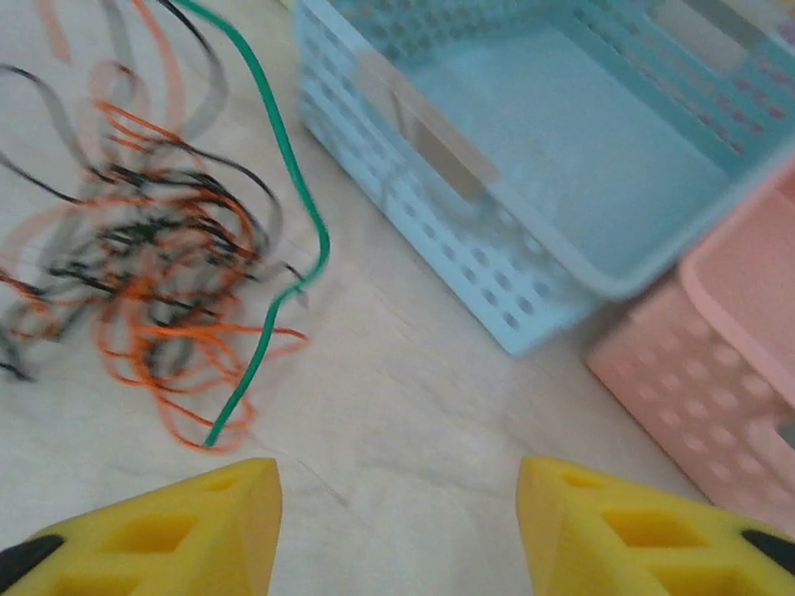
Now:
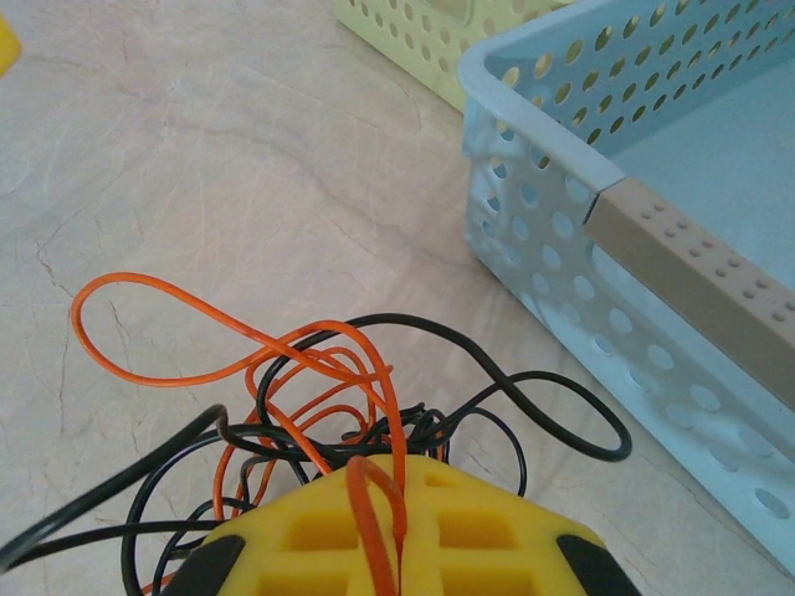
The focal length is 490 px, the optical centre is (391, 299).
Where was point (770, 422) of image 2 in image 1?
[442, 197]
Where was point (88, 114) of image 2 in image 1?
out of view
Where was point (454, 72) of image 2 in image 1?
out of view
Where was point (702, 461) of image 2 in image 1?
[423, 240]
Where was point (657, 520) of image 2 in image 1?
[399, 278]
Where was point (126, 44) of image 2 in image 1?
out of view
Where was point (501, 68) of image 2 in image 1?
out of view
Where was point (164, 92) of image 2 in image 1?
out of view
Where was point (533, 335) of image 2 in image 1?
[338, 177]
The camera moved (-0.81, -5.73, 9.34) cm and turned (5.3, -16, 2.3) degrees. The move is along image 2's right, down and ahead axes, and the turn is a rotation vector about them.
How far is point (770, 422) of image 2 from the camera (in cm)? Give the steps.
In image 1: (442, 197)
Lens distortion: small
With the camera's turn undone = (442, 197) rotated by (-5.3, 16, -2.3) degrees = (583, 233)
Parallax in y = 233 - 422 = -189 px
Pixels from centre = 233 - 299 = -66 px
Depth = (focal length * move down - pixels from centre * move ahead) / parallax = (490 * (-5.73) - (-66) * 9.34) / (-189) = (-2807.7 - (-616.44)) / (-189) = -2191.26 / (-189) = 11.6 cm
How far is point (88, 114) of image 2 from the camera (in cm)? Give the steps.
In image 1: out of view, so can't triangulate
Estimated depth: about 26.8 cm
